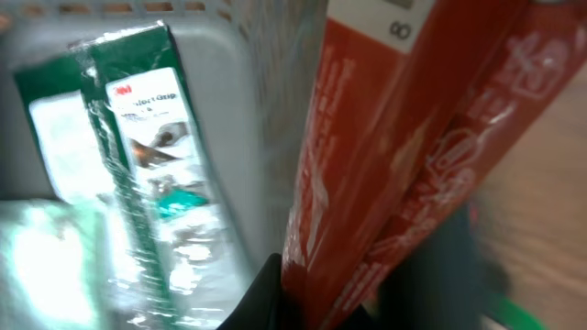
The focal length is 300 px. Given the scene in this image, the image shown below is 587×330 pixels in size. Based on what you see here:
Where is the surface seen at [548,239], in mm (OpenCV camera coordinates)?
(299, 88, 349)

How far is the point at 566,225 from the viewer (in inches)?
13.92

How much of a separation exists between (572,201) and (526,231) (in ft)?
0.243

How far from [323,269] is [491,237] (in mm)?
358

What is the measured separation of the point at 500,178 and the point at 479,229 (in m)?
0.066

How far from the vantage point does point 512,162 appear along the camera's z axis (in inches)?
13.82

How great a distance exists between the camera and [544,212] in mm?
351

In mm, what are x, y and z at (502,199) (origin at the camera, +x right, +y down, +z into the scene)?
(242, 40, 346)

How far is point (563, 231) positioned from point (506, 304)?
114mm

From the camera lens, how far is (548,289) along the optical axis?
34.5cm

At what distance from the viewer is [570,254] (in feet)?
1.153

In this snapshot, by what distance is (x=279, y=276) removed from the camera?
0.263 ft

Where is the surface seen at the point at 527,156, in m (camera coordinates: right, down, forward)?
(0.279, -0.011, 0.354)

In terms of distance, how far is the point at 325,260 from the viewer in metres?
0.065

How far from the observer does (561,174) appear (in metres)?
0.358

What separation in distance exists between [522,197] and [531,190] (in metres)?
0.015

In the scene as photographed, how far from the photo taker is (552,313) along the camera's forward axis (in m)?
0.343
